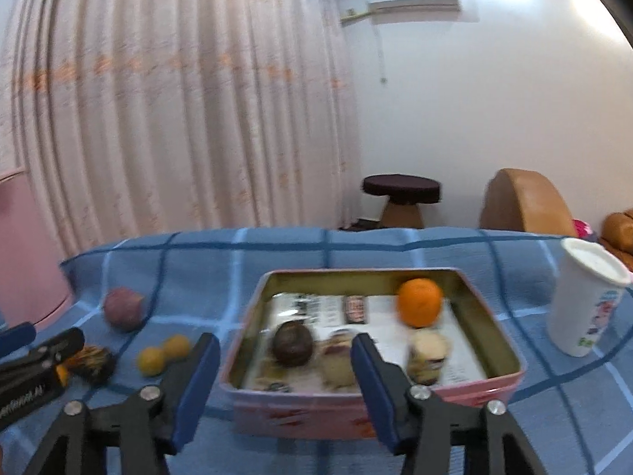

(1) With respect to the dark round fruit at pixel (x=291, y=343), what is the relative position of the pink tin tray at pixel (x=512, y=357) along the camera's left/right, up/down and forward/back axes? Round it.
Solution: Right 15 centimetres, down 0 centimetres and back 8 centimetres
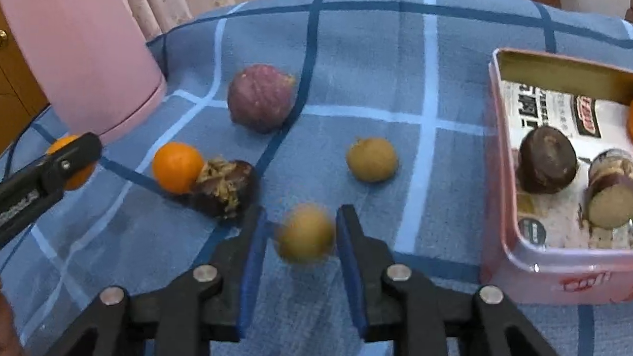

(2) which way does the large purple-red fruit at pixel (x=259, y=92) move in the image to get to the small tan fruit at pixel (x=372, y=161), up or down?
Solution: Down
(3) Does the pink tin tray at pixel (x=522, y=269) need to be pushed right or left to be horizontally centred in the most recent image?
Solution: Left
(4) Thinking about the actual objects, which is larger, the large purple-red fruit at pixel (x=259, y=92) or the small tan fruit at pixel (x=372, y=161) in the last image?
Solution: The large purple-red fruit
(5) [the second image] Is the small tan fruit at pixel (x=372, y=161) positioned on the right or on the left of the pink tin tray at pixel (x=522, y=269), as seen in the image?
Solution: Left
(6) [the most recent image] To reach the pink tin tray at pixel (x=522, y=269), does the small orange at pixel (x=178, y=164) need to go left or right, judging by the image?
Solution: Right
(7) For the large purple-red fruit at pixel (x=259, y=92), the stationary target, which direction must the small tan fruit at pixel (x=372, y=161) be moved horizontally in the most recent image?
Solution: Left
